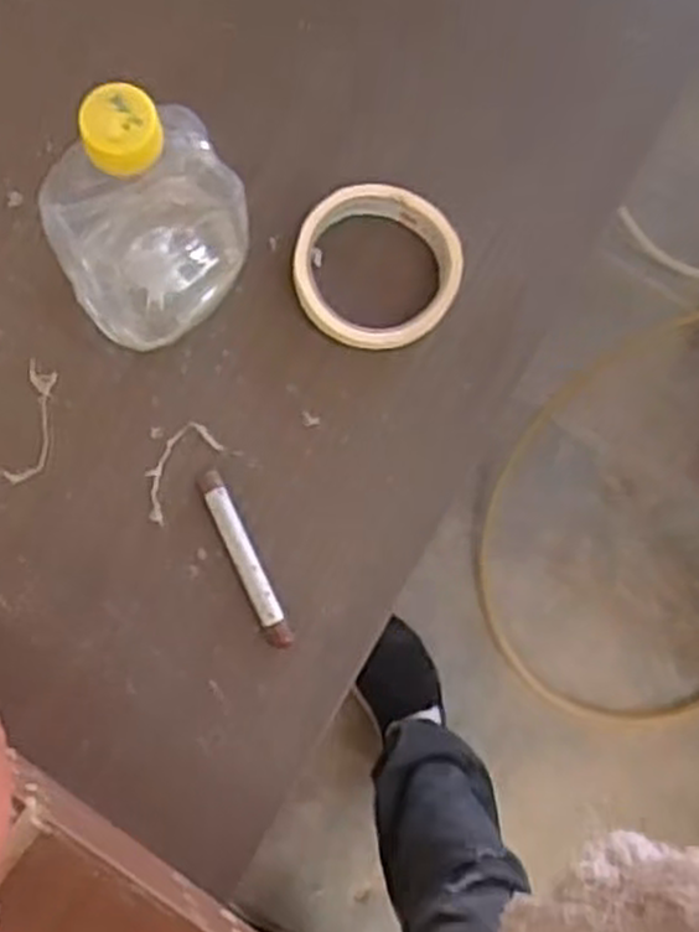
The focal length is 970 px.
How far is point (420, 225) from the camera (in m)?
0.547
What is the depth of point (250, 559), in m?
0.537
